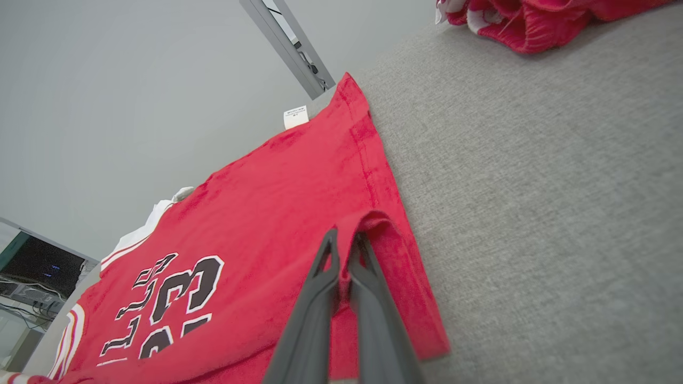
Prompt: From the camera, how far is the spot at 585,238?
Response: 3.5 in

Prompt: closer to camera: the spot at 158,145 or the spot at 588,119?
Response: the spot at 588,119

Prompt: Which one is farther, camera-wise: the spot at 199,196 or the spot at 248,47?
Response: the spot at 248,47

Prompt: Tell me the distance from the camera to the spot at 187,257.
Response: 8.7 in

Prompt: Would the spot at 415,53 be more than 20 in from the camera in this shot?
Response: no

